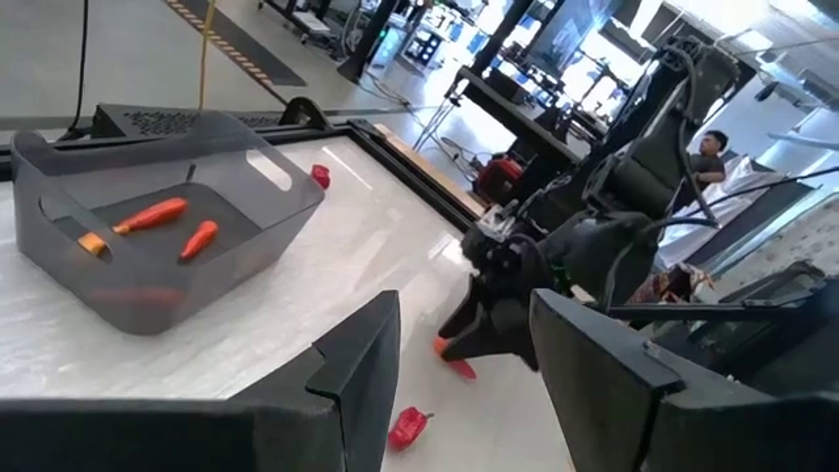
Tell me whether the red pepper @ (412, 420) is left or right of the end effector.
Left
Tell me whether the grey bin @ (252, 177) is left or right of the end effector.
Left
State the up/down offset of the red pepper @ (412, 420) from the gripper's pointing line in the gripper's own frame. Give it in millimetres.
Down by 197 millimeters
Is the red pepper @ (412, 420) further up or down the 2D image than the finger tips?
Down
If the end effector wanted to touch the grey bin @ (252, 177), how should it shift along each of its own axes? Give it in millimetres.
Left by 183 millimeters, down by 31 millimeters, forward by 326 millimeters
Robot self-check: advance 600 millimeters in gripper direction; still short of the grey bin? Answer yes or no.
No
